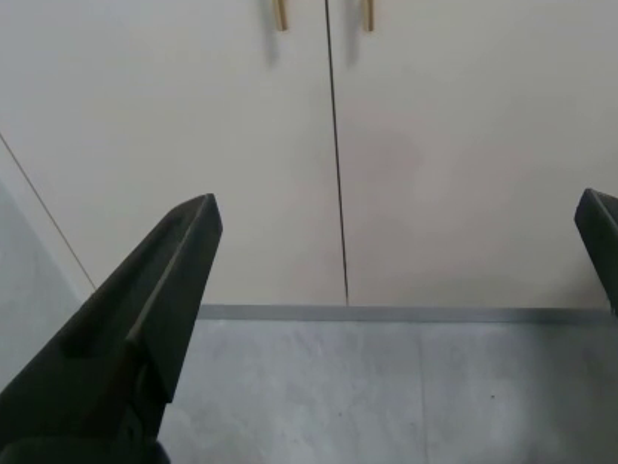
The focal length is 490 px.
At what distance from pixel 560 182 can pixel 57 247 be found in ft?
2.316

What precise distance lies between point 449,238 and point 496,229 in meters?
0.066

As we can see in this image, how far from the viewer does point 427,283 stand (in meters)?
0.730

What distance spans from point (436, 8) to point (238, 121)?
248 mm

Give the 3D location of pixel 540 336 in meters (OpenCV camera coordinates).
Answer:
(0.416, 0.189, 0.826)

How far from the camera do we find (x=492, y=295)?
736 millimetres

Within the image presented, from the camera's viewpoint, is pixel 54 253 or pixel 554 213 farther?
pixel 54 253

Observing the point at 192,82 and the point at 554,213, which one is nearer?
the point at 192,82

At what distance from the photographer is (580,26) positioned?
441 millimetres

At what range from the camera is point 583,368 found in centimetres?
76.8

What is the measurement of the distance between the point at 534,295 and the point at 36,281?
744 millimetres

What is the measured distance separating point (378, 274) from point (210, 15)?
420 millimetres

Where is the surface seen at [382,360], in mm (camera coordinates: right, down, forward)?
(130, 225, 838)

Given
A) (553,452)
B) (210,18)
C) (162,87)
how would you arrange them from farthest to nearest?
(553,452) → (162,87) → (210,18)

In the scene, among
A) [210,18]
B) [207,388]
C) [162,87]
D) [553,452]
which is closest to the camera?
[210,18]

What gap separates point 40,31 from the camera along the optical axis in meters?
0.518

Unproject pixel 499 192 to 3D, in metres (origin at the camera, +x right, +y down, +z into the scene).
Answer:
(0.244, -0.050, 0.593)

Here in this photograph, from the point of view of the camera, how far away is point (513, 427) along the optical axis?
2.348 feet

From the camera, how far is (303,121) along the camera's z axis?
1.824ft

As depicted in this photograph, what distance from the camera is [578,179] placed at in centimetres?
56.4

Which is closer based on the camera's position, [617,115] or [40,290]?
[617,115]

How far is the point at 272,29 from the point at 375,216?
27.2 centimetres

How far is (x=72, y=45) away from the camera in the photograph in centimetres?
52.4
